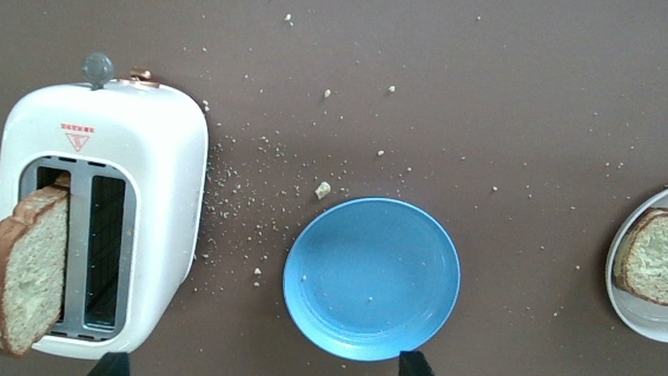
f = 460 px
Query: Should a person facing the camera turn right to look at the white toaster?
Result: yes
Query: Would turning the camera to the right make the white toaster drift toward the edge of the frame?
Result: yes
